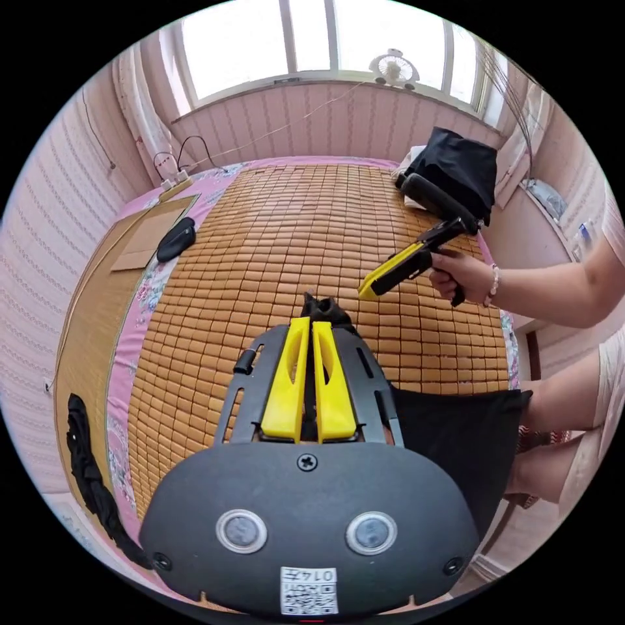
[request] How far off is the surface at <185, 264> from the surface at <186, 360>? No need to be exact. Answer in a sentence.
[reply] From the surface at <186, 360> to the surface at <185, 264> it is 0.27 m.
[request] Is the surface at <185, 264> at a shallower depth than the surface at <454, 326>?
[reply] No.
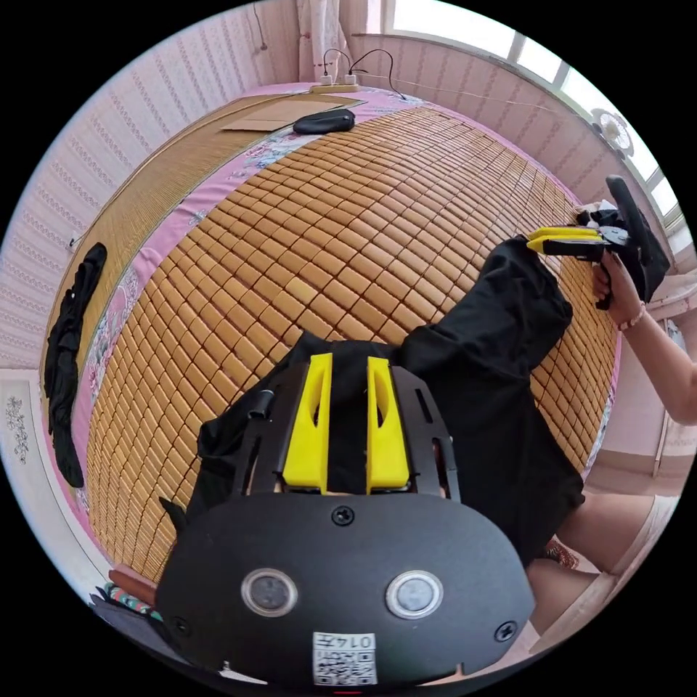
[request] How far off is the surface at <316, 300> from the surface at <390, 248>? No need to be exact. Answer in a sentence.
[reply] From the surface at <390, 248> to the surface at <316, 300> it is 0.12 m.
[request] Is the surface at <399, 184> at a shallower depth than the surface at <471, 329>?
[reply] No.
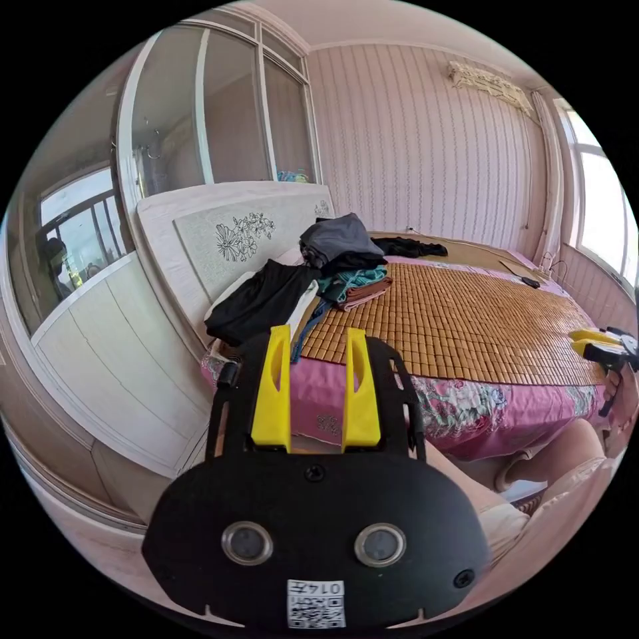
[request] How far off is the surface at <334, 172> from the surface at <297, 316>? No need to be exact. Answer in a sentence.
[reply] From the surface at <297, 316> to the surface at <334, 172> it is 2.66 m.
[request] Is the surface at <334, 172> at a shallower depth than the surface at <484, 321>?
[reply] No.
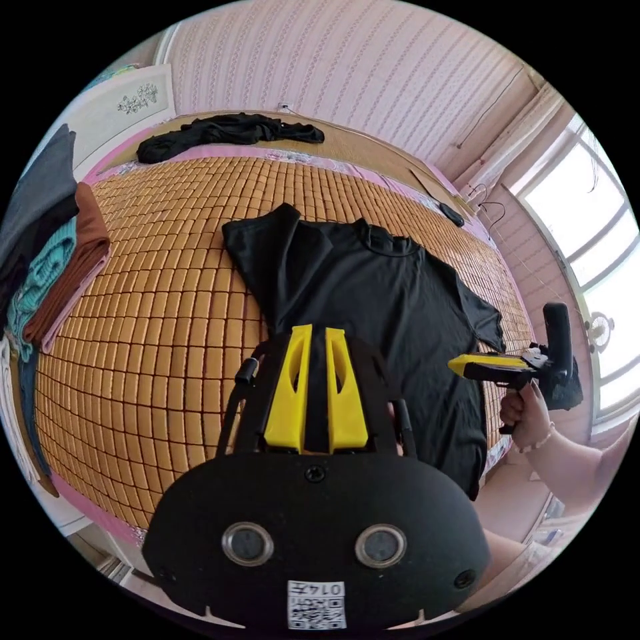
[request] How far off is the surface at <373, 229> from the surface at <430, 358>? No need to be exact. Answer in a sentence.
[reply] From the surface at <430, 358> to the surface at <373, 229> it is 0.31 m.
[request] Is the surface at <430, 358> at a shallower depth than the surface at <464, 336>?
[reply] Yes.
